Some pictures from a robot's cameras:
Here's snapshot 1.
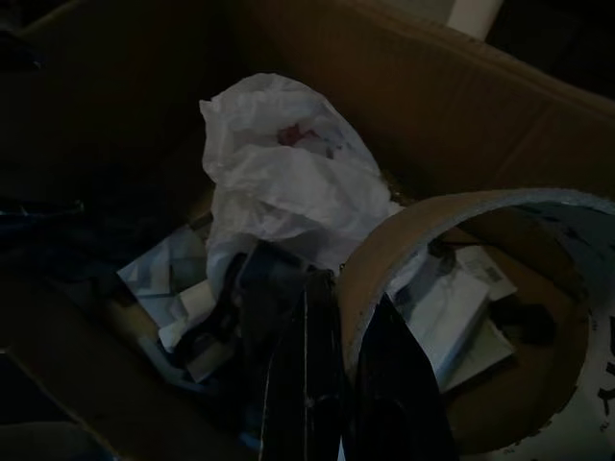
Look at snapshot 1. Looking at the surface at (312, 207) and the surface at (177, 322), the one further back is the surface at (177, 322).
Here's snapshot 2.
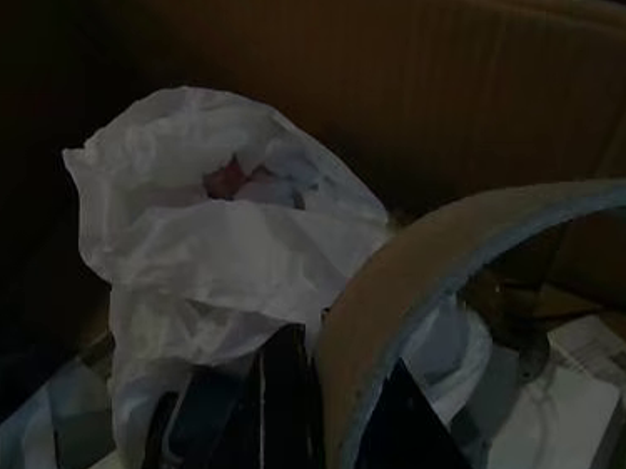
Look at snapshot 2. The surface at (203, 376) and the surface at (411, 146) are 16 cm apart.
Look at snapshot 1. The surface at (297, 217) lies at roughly 29 cm from the camera.
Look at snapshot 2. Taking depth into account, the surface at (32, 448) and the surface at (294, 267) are 18 cm apart.
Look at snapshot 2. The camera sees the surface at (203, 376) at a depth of 28 cm.
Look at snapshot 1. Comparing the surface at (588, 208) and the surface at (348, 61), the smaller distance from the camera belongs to the surface at (588, 208).
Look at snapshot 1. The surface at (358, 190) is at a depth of 32 cm.
